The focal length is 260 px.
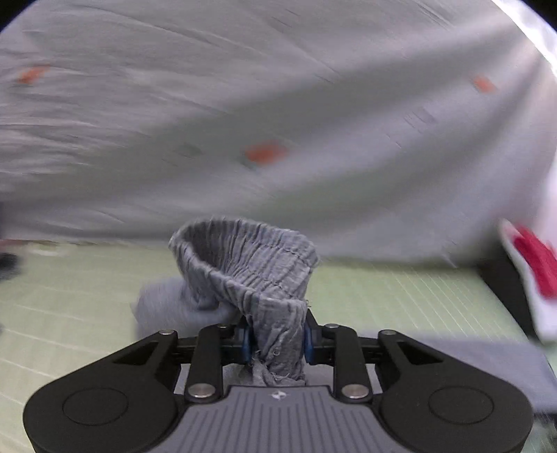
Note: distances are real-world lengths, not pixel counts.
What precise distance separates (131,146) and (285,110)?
0.804ft

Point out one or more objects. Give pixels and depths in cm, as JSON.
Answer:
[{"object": "bench", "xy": [400, 296], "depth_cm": 41.7}, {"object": "crumpled grey sheet", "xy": [278, 87], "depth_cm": 32.9}]

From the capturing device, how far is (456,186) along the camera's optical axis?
0.455m

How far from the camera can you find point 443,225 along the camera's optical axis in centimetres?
48.5

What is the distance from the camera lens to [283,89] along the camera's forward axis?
0.331 m

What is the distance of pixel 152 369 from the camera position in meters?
0.067

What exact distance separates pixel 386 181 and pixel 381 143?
0.248ft

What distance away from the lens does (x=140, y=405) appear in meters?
0.050

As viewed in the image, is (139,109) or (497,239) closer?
(139,109)

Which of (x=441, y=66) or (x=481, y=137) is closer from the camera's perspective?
(x=441, y=66)

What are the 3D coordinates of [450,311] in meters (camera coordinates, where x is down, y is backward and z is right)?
(0.107, -0.400, 0.321)

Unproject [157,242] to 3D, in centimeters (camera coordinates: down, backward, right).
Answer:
(-2.0, -42.0, -21.1)

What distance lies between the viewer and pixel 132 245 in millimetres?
401

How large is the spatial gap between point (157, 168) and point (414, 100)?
454 mm

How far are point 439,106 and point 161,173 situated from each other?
511 mm

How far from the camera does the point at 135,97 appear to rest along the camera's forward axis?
0.962 ft

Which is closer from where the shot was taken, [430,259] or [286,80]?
[286,80]

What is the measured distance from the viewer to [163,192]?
387mm
